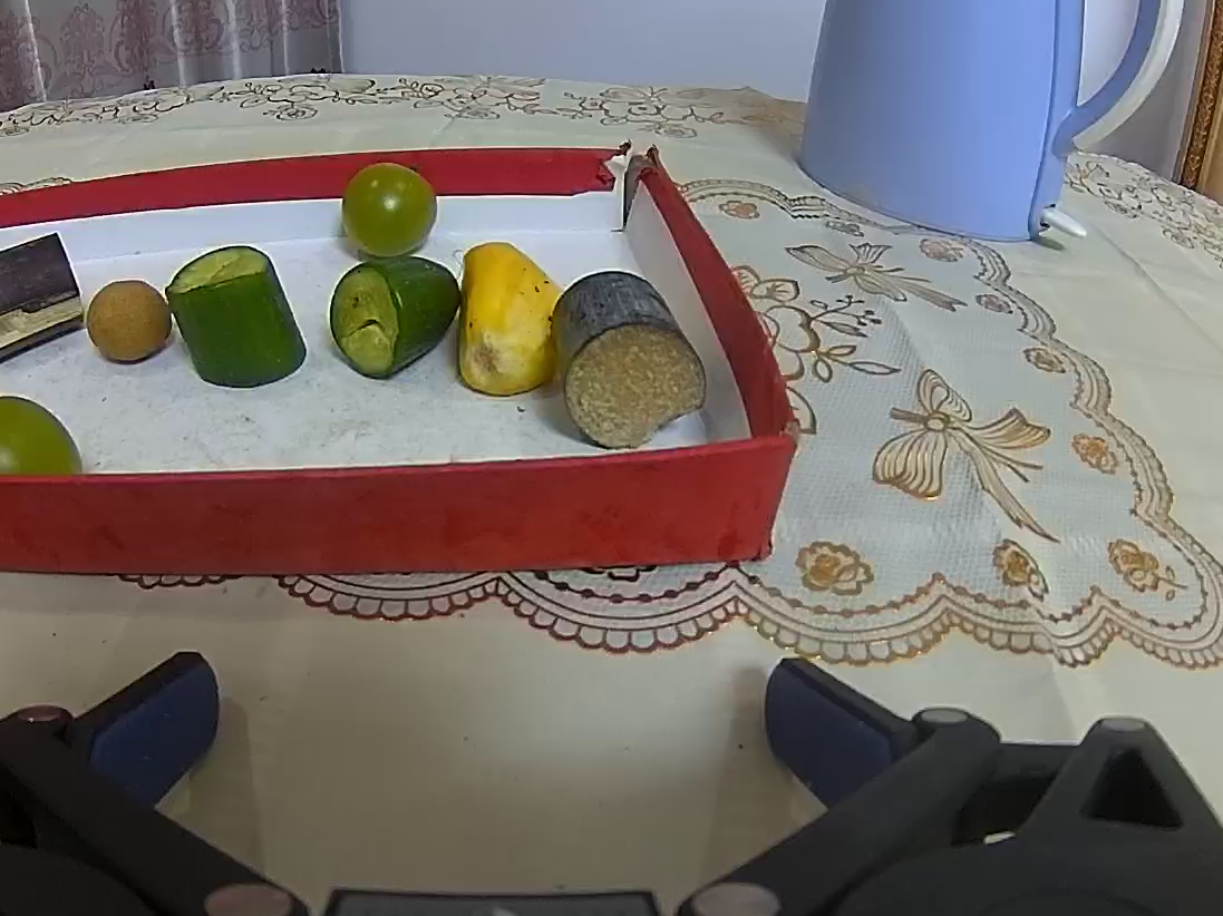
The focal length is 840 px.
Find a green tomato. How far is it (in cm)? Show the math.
Position in the image: (390, 203)
Endpoints: (342, 210), (436, 210)
Apparent span = 436 − 342 = 94 px
Physical span ≈ 3.4 cm
Depth = focal length × physical span ÷ apparent span = 840 × 3.4 ÷ 94 = 30.4 cm
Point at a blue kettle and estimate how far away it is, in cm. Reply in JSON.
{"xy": [948, 113], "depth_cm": 33.9}
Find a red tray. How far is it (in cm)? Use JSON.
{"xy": [706, 499], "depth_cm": 16.9}
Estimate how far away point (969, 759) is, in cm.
7.4
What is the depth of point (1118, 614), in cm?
16.6
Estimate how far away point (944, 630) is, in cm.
16.7
